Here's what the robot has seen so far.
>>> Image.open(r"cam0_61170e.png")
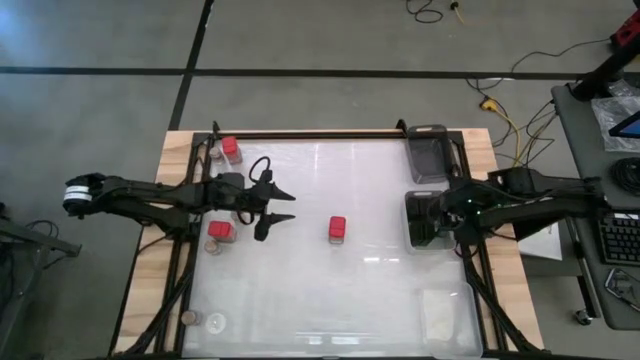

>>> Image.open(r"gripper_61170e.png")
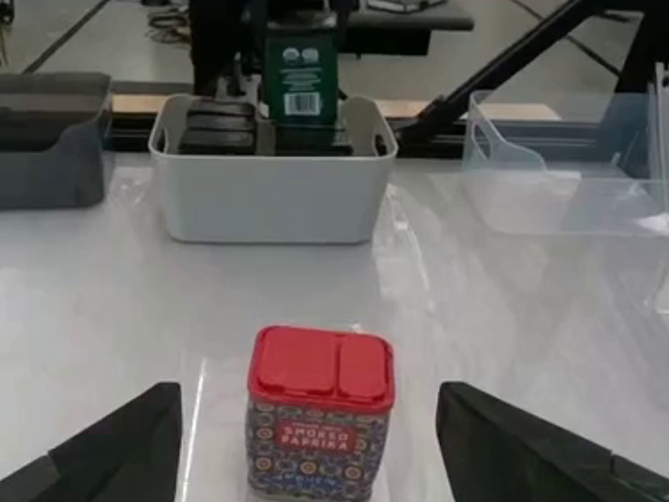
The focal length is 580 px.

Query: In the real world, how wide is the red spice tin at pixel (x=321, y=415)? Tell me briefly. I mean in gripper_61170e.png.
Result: About 6.2 cm, judging by the image.
